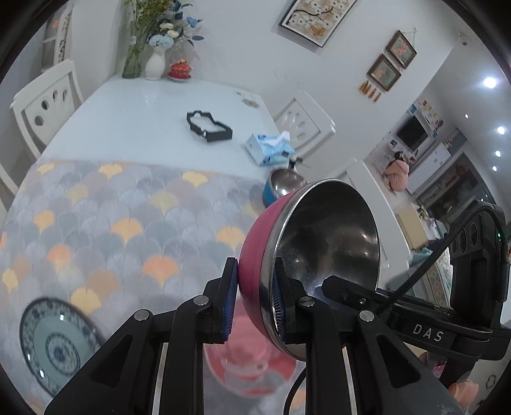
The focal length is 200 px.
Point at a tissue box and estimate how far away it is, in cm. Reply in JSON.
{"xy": [270, 148], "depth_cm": 52.9}
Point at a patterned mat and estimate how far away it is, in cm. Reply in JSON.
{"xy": [127, 223], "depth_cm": 29.1}
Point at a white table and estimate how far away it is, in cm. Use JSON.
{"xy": [143, 117], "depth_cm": 47.2}
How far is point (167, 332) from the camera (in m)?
0.063
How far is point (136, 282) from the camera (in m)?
0.247
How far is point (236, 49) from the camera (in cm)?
68.9
